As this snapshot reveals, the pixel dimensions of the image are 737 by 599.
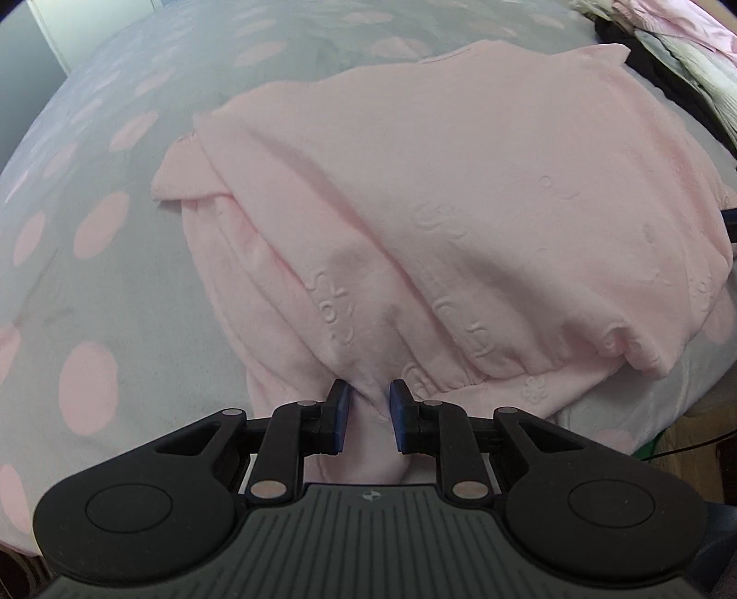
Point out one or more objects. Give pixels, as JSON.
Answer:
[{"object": "pale pink garment", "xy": [436, 207]}]

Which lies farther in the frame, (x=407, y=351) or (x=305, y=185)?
(x=305, y=185)

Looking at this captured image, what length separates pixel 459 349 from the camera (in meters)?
0.150

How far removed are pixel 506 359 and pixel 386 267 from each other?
0.222 ft

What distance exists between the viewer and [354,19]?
0.383 metres

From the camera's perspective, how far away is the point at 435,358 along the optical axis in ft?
0.496

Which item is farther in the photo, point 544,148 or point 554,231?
point 544,148

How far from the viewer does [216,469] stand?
65mm

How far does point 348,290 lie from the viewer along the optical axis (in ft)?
0.489

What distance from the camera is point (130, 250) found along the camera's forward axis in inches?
8.81

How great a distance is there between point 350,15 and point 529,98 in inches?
14.72

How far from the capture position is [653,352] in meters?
0.118

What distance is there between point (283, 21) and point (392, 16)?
7.02 inches

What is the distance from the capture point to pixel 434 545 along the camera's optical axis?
4.5 centimetres

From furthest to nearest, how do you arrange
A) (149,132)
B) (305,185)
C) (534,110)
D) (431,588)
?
1. (149,132)
2. (534,110)
3. (305,185)
4. (431,588)

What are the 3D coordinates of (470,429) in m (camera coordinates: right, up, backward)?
(0.026, -0.032, -0.084)

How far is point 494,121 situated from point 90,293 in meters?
0.333

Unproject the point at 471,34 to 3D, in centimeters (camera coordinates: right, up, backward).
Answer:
(13.5, 36.8, -34.5)
